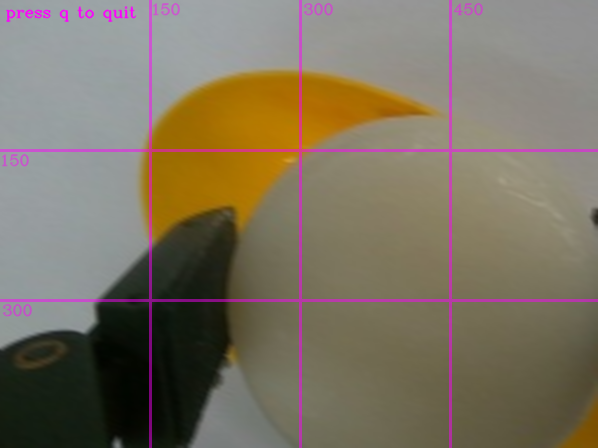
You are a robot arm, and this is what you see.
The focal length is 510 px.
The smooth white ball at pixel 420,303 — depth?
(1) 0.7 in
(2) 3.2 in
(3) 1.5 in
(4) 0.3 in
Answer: (2)
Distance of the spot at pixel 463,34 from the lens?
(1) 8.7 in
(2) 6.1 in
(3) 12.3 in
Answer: (2)
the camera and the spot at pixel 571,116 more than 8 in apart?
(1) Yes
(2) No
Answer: (2)
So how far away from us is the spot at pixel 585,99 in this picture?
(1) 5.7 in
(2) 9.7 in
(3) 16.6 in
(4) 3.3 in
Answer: (1)
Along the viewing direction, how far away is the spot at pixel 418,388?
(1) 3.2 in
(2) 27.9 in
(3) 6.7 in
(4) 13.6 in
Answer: (1)
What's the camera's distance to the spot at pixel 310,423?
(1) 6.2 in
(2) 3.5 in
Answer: (2)
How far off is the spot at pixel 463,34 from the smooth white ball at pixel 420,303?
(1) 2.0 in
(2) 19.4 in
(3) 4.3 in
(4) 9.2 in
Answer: (3)
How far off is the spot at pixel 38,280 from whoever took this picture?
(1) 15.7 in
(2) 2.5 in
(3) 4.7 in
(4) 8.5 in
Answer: (4)
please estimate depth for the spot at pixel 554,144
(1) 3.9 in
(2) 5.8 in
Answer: (2)
